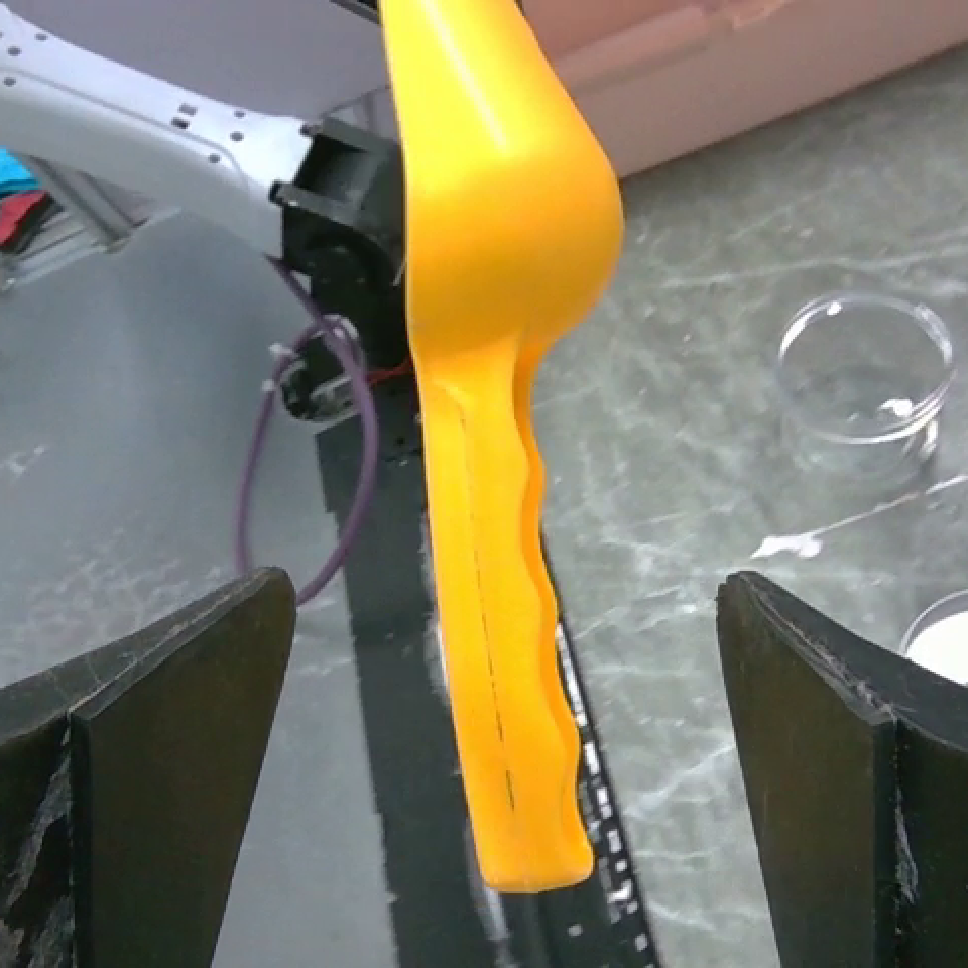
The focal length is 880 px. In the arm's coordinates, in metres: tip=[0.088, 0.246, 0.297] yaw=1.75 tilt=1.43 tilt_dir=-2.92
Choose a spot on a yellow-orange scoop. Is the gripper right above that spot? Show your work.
Yellow-orange scoop: pixel (513, 210)
Spot straight below the gripper: (566, 660)
Error right in the picture ≈ 0.006 m, ignoring height (the point only appears left of the landing spot because of the viewpoint)
Error up in the picture ≈ 0.073 m
Picture right, in the arm's axes = (cos(yaw), sin(yaw)) = (cos(1.75), sin(1.75)) = (-0.178, 0.984)
Picture up, in the arm's axes = (-sin(yaw), cos(yaw)) = (-0.984, -0.178)
Move = error right * picture right + error up * picture up = 0.006 * (-0.178, 0.984) + 0.073 * (-0.984, -0.178) = (-0.073, -0.007) m
New position = tip + move = (0.088, 0.246) + (-0.073, -0.007) = (0.015, 0.239) m
Length of the move = sqrt((-0.073)^2 + (-0.007)^2) = 0.073 m
Lined up (within 0.02 m)? 0.073 >= 0.02, so no
